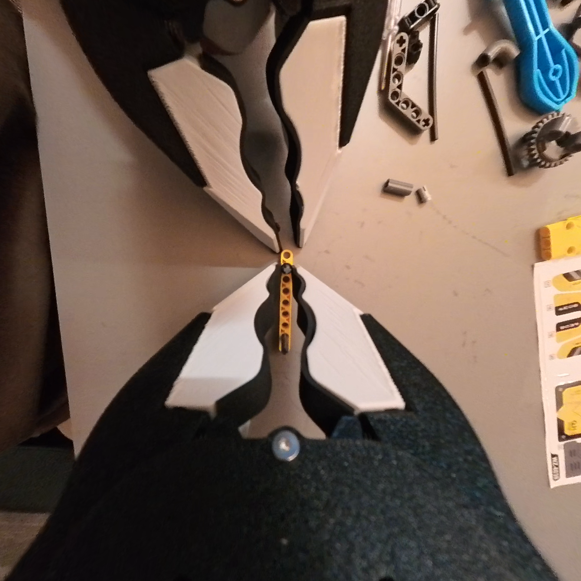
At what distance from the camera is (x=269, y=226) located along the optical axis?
0.13 metres

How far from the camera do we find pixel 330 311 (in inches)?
3.83

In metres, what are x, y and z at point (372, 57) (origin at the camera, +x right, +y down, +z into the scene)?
(0.029, -0.083, 0.087)

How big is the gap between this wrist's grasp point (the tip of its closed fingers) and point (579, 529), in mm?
338

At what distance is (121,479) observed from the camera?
5.0 cm

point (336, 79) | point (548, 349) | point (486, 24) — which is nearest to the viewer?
point (336, 79)

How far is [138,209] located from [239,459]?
0.17m

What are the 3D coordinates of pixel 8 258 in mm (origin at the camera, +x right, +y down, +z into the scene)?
(-172, -19, 149)

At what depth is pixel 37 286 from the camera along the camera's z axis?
16.3 cm

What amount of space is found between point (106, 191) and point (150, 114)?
0.10 metres

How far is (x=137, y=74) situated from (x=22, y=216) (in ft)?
0.47

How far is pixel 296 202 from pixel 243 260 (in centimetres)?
5.8

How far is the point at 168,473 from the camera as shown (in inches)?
1.87

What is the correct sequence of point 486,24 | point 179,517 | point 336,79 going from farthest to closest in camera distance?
point 486,24, point 336,79, point 179,517

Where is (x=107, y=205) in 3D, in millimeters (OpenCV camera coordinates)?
(-119, -55, 159)

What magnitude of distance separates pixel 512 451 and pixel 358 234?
0.22 metres

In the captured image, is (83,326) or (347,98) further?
(83,326)

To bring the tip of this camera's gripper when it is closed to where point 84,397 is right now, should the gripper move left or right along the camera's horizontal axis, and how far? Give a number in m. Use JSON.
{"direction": "left", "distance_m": 0.155}

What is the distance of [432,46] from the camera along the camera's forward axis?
14.3cm

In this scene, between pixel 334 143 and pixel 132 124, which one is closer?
pixel 334 143

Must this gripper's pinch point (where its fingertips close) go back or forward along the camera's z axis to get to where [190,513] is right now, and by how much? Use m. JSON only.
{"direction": "back", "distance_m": 0.110}

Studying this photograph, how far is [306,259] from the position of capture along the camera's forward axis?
16.8 centimetres

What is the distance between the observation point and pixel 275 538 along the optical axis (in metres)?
0.04

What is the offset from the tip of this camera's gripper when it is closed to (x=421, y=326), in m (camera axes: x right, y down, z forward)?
(0.095, 0.041, 0.025)

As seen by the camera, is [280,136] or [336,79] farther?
[280,136]

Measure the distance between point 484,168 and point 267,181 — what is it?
141 mm

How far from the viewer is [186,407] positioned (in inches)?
2.49
